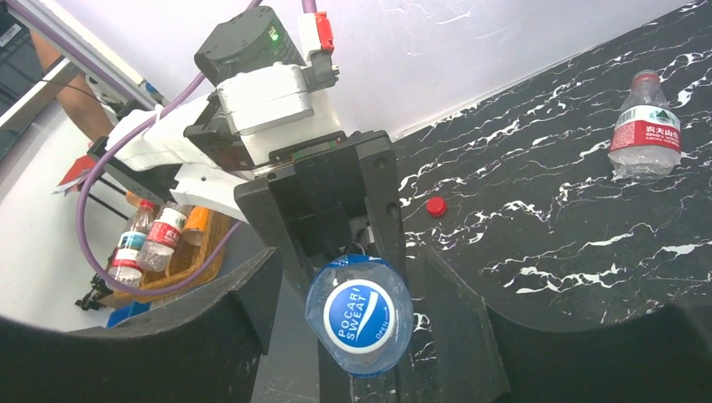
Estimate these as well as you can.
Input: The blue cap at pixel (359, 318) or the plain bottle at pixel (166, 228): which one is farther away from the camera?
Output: The plain bottle is more distant.
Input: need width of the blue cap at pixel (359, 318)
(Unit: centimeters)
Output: Around 3.1 cm, I'd say.
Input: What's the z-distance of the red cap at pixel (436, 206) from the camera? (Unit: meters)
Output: About 0.604 m from the camera.
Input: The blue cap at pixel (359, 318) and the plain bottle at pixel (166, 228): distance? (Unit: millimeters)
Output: Just about 750 mm.
